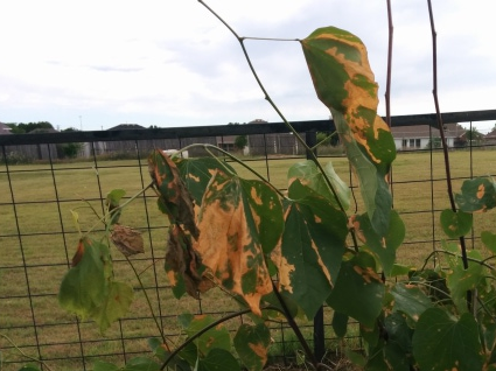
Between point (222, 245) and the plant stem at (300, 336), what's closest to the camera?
Point (222, 245), I think.
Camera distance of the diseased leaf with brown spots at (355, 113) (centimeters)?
The depth is 70.9 centimeters.
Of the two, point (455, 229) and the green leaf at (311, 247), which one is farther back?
I think point (455, 229).
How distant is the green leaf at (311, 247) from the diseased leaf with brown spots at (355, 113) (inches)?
Somewhere around 4.0 inches.
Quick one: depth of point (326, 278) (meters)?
About 0.704 meters from the camera.
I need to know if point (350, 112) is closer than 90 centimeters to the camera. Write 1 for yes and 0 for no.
1
